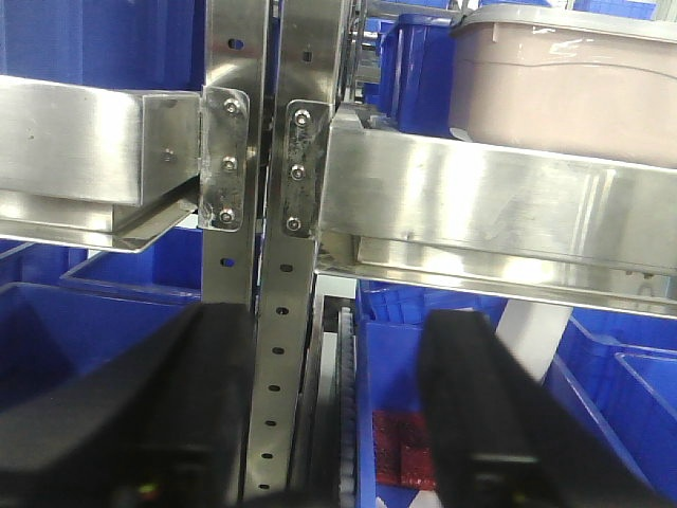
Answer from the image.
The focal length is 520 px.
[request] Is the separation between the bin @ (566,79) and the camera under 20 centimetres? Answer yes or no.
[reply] no
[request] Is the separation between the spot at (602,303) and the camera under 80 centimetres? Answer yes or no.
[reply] yes
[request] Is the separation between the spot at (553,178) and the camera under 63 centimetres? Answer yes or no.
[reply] yes
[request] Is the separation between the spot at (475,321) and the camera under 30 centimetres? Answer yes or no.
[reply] yes
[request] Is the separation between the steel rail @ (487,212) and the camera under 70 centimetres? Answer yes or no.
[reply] yes
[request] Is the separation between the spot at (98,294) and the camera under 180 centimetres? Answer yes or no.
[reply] yes
